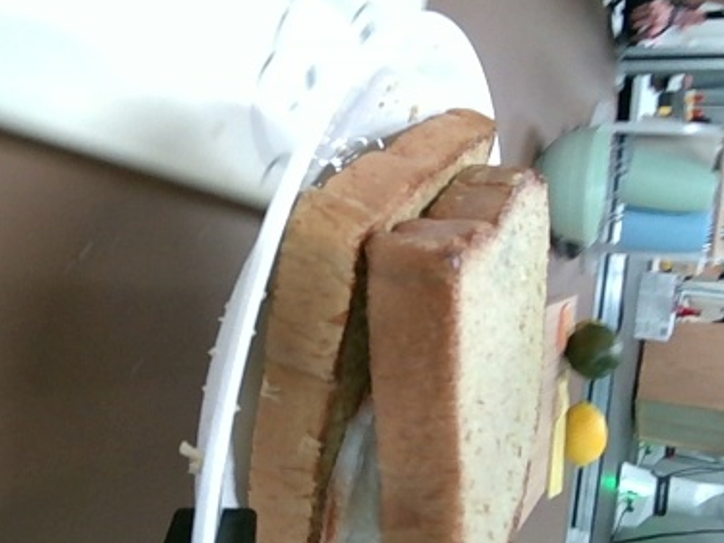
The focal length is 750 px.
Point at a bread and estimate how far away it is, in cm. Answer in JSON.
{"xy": [313, 391], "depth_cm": 14.9}
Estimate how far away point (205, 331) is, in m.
0.271
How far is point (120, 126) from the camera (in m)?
0.215
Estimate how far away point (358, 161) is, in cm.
16.6
